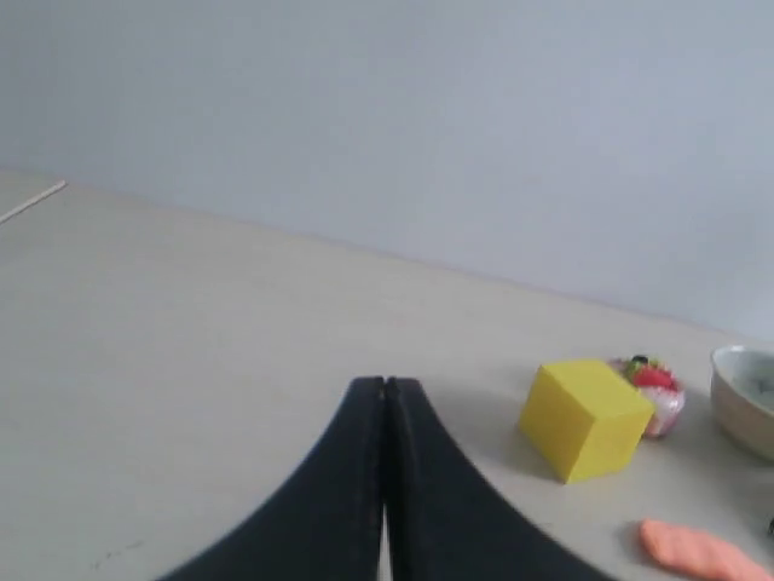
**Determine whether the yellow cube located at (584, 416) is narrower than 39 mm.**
no

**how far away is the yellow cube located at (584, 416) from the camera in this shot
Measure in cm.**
40.3

